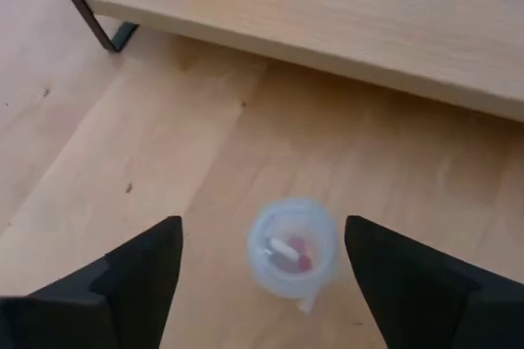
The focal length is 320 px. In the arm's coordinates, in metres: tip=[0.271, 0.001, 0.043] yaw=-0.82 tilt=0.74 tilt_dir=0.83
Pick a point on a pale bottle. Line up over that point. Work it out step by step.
Pale bottle: pixel (292, 256)
Where the gripper would land: (261, 256)
Error right in the image: about 0.016 m
Error up in the image: about -0.001 m
Image right, in the arm's axes = (cos(yaw), sin(yaw)) = (cos(-0.82), sin(-0.82)) = (0.682, -0.731)
Image up, in the arm's axes = (-sin(yaw), cos(yaw)) = (0.731, 0.682)
Move = error right * image right + error up * image up = 0.016 * (0.682, -0.731) + (-0.001) * (0.731, 0.682) = (0.010, -0.012) m
Target = tip + move = (0.271, 0.001) + (0.010, -0.012) = (0.281, -0.011) m
Distance to move = sqrt(0.010^2 + (-0.012)^2) = 0.016 m
Lined up before the move (within 0.02 m)? 0.016 < 0.02, so yes
